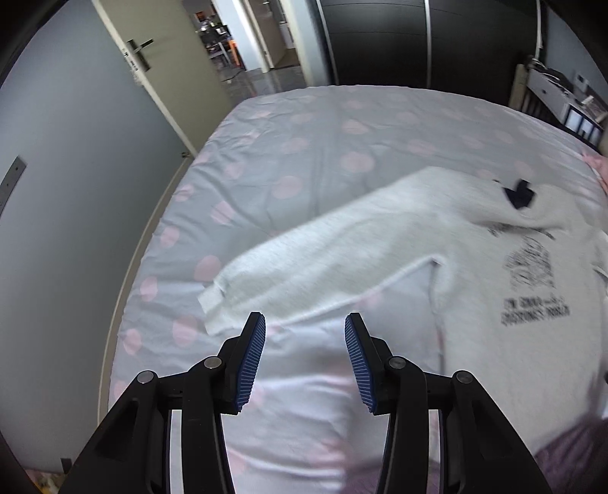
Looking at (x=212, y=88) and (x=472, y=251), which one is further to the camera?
(x=212, y=88)

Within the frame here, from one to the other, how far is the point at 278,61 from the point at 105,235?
301.9 cm

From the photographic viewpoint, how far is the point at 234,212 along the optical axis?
520mm

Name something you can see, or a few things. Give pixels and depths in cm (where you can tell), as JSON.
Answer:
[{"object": "spotted bedsheet", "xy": [304, 152], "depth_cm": 55.3}, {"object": "open door", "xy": [159, 72]}, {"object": "dark wardrobe", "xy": [380, 41]}]

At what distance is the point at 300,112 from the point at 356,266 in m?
0.562

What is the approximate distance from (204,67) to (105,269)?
1606mm

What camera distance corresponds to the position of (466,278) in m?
0.330

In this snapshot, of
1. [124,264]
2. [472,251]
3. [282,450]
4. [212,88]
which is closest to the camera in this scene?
[282,450]

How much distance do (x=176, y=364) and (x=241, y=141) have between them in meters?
0.641

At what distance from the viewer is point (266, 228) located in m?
0.477

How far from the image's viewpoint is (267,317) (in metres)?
0.394

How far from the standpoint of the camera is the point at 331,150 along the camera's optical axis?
531mm

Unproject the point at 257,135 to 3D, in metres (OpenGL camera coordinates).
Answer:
(-0.145, 0.377, -0.646)

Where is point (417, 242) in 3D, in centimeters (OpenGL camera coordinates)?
(20.3, 2.6, -38.2)

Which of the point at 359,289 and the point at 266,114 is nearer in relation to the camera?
the point at 359,289

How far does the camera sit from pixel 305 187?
1.631 ft

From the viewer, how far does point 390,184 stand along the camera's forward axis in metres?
0.446

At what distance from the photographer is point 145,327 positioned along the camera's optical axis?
17.65 inches
